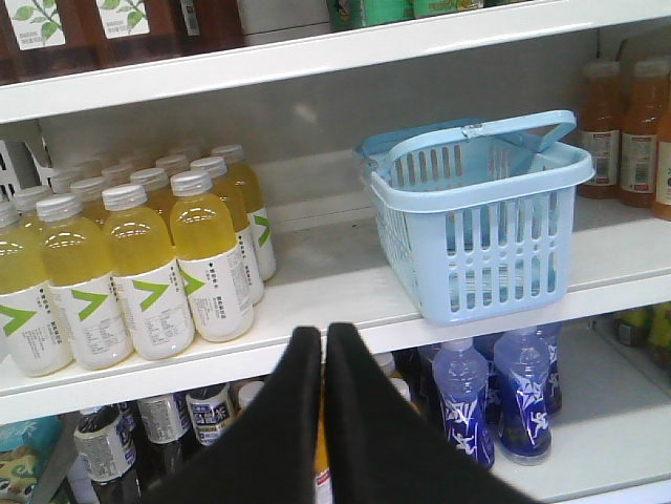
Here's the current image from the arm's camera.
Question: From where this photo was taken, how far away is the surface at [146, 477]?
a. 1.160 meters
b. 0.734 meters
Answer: b.

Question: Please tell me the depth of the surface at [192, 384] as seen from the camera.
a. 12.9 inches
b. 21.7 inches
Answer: b.

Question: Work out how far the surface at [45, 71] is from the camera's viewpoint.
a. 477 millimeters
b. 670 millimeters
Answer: a.

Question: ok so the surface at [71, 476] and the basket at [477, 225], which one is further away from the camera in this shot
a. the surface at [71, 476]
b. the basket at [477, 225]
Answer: a.

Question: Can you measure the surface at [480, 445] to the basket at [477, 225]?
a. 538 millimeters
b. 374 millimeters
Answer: b.

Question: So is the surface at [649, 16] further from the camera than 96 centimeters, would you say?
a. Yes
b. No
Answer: b.

